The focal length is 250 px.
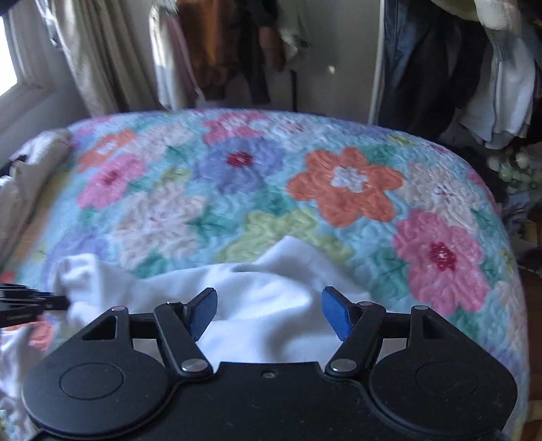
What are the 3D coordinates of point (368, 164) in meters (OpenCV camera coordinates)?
(0.171, -0.120, 0.392)

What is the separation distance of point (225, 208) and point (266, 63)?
1.936 feet

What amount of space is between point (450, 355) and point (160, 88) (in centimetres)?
103.8

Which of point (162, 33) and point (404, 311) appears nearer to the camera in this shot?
point (404, 311)

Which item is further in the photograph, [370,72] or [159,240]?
[370,72]

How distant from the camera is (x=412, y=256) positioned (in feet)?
0.896

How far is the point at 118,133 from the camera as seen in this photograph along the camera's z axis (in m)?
0.560

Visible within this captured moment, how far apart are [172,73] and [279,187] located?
2.197ft

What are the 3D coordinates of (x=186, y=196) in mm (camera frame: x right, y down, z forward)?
(-123, -59, 365)

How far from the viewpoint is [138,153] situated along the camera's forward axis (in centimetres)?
46.0

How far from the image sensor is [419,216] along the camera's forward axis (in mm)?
314

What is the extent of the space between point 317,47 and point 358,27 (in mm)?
201

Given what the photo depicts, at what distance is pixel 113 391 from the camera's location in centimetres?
4.1

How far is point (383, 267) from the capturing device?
10.51 inches

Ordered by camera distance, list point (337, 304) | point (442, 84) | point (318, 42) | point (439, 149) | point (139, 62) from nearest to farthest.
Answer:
point (337, 304)
point (439, 149)
point (442, 84)
point (318, 42)
point (139, 62)

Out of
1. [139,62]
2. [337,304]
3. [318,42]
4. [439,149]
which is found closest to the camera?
[337,304]

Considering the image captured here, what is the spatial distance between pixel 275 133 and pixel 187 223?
261 mm

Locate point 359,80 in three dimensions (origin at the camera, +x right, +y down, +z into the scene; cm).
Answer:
(38.8, -65.3, 86.7)

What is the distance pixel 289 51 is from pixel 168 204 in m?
0.613

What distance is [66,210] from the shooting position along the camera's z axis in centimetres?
37.4

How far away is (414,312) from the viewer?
79 millimetres

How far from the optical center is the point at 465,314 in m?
0.214
